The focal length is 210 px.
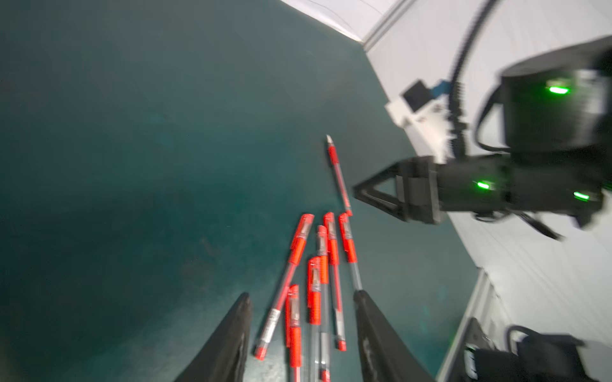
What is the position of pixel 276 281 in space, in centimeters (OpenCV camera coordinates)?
(-2.7, 9.3, 21.9)

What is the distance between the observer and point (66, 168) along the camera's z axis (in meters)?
0.155

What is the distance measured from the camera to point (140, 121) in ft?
0.649

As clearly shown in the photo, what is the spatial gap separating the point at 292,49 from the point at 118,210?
383 mm

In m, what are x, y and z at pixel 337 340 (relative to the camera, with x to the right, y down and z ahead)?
(0.037, 0.159, 0.233)

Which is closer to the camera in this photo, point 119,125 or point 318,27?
point 119,125

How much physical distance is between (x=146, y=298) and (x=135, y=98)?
16.8cm

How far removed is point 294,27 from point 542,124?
443 mm

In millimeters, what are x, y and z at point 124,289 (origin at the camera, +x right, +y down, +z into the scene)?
(-125, 69, 150)

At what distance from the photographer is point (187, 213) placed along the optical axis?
0.193 meters

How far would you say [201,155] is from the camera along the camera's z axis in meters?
0.221

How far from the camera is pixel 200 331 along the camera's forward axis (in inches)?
6.55

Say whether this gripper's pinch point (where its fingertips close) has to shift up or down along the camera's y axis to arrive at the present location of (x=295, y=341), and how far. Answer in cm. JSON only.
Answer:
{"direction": "down", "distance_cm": 8.7}

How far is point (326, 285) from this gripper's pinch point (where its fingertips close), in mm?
167

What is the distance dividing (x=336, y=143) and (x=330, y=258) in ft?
0.626

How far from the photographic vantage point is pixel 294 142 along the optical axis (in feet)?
1.034

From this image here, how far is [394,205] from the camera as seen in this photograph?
0.257m

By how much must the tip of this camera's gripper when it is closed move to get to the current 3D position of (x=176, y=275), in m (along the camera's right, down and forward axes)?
(-0.101, 0.018, 0.076)

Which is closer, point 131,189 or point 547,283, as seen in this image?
point 131,189

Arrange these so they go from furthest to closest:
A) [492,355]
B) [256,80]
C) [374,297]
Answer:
[492,355] > [256,80] > [374,297]

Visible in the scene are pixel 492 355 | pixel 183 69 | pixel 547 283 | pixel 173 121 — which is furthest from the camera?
pixel 547 283

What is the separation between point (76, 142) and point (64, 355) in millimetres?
135

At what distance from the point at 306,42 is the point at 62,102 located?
418 mm

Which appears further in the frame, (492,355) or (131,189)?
(492,355)

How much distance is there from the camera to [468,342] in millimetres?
377

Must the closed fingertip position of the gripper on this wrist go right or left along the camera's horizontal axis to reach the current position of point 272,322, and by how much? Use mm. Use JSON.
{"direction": "left", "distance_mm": 28}

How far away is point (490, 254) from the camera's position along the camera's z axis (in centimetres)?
54.9
